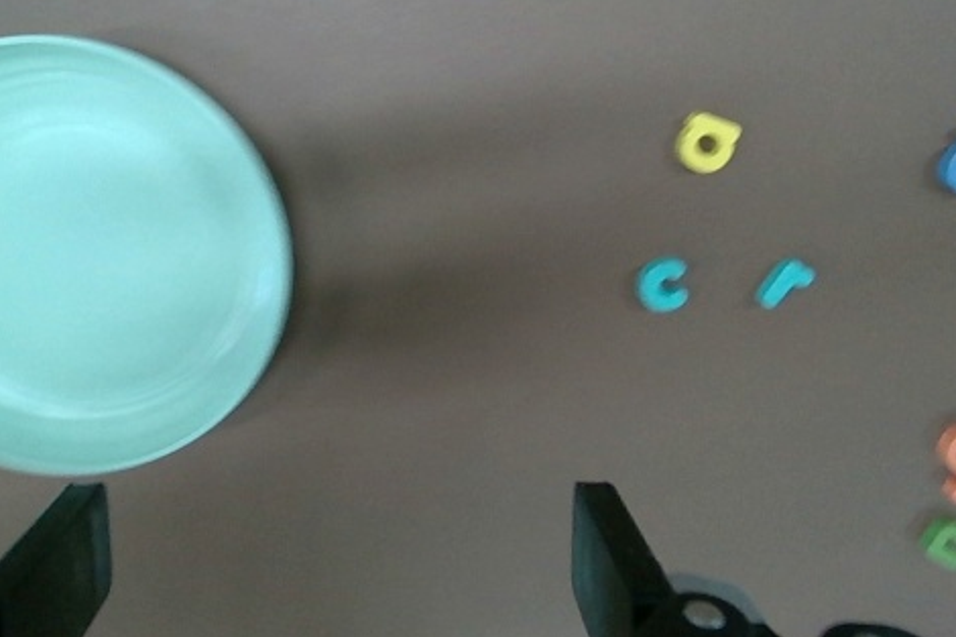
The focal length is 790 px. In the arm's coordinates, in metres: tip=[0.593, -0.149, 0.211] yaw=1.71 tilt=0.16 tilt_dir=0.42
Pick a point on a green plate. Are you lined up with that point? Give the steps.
Green plate: at (49, 257)
Where the gripper would land: (348, 224)
Offset right in the picture ~ -0.136 m
Offset up in the picture ~ -0.008 m
Picture right, in the arm's axes = (cos(yaw), sin(yaw)) = (cos(1.71), sin(1.71)) = (-0.139, 0.990)
Picture up, in the arm's axes = (-sin(yaw), cos(yaw)) = (-0.990, -0.139)
Move = offset right * picture right + offset up * picture up = -0.136 * (-0.139, 0.990) + (-0.008) * (-0.990, -0.139) = (0.027, -0.134) m
Target = tip + move = (0.593, -0.149) + (0.027, -0.134) = (0.620, -0.283) m
Length of the move = sqrt(0.027**2 + (-0.134)**2) = 0.137 m
Lined up (within 0.02 m)? 0.137 >= 0.02, so no
